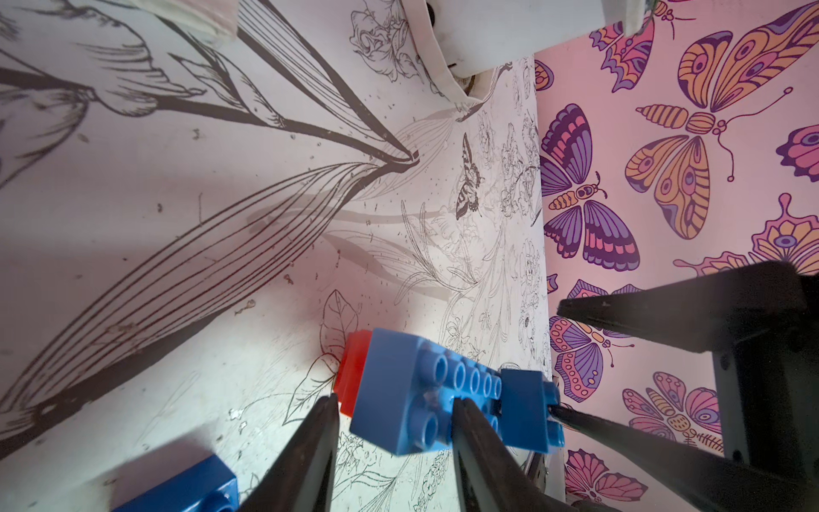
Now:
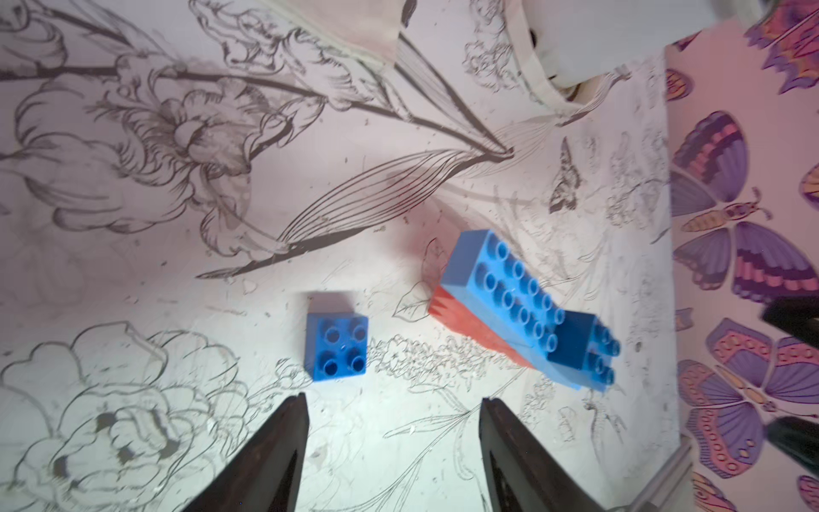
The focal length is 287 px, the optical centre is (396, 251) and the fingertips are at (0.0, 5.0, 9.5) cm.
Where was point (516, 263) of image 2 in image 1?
[457, 368]
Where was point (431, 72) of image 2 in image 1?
[306, 50]
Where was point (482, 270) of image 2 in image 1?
[419, 408]
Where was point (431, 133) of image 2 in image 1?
[314, 143]
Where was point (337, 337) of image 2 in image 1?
out of view
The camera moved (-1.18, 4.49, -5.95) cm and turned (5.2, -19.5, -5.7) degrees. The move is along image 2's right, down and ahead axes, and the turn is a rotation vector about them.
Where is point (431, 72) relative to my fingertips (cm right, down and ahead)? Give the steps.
Match in image 1: (306, 50)
Lens distortion: small, but non-square pixels can throw off triangulation
Depth ≈ 22.7 cm
Right of the camera ≈ 2.8 cm
Down from the camera ≈ -13.3 cm
From the fingertips = (right, down, depth) - fingertips = (2.8, -13.3, 22.7) - (0.0, 5.0, 9.5) = (2.8, -18.3, 13.2) cm
Between the fingers? no
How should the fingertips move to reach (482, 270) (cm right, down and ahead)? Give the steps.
Match in image 1: (419, 408)
Lens distortion: small
Without the rotation = (419, 408) rotated by (-5.2, 19.5, 5.7) degrees = (509, 466)
Parallax in y = 466 - 270 = 196 px
Pixels from centre = 466 - 251 = 215 px
Depth = (focal length · move down - pixels from centre · move ahead) / parallax = (287 · 4.49 - 215 · (-5.95)) / 196 = (1288.63 - (-1279.25)) / 196 = 2567.88 / 196 = 13.1 cm
Right of the camera = (x - centre x) · depth / focal length = (482 - 396) · 13.1 / 287 = 3.9 cm
Down from the camera = (y - centre y) · depth / focal length = (270 - 251) · 13.1 / 287 = 0.9 cm
From the fingertips = (right, down, depth) - fingertips = (3.9, 0.9, 13.1) - (0.0, 5.0, 9.5) = (3.9, -4.1, 3.6) cm
Between the fingers? no
